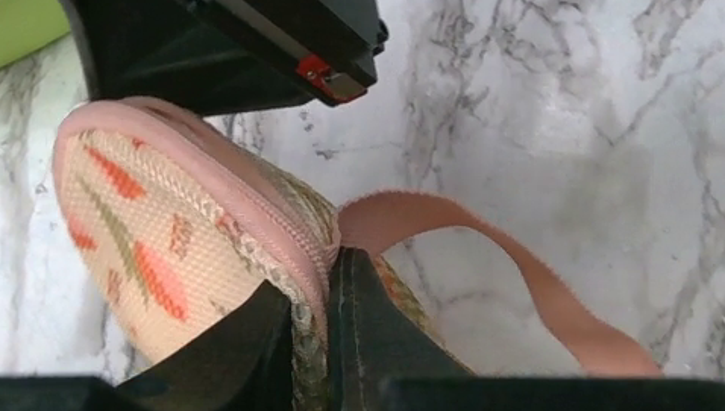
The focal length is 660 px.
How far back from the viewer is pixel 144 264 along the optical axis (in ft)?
0.615

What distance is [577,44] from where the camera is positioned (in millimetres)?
291

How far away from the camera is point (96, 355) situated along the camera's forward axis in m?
0.345

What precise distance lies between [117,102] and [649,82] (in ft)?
0.707

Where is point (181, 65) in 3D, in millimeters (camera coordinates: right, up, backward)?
(-46, 36, -165)

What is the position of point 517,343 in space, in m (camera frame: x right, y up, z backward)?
(0.065, -0.057, -0.278)

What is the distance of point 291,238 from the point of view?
5.04 inches

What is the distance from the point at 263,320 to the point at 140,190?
0.092 m

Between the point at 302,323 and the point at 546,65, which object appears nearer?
the point at 302,323

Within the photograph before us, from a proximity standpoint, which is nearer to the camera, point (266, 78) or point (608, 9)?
point (266, 78)

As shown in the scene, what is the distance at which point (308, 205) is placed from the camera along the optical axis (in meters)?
0.137

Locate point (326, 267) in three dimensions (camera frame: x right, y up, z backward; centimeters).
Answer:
(-0.7, -1.2, -12.8)

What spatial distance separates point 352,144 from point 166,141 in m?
0.162

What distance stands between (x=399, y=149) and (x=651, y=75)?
0.114 metres

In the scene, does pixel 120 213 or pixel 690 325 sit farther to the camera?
pixel 690 325

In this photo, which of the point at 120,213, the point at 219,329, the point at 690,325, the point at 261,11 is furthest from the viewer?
the point at 690,325

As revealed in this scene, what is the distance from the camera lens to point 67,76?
1.264 feet

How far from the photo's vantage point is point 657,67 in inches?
10.94

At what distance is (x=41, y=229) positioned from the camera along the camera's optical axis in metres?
0.372

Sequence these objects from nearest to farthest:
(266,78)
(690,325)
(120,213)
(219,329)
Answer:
(219,329)
(266,78)
(120,213)
(690,325)

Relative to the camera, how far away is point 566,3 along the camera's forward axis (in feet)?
0.969

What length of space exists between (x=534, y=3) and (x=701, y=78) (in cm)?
7.9

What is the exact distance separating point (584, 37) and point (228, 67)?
7.40 inches
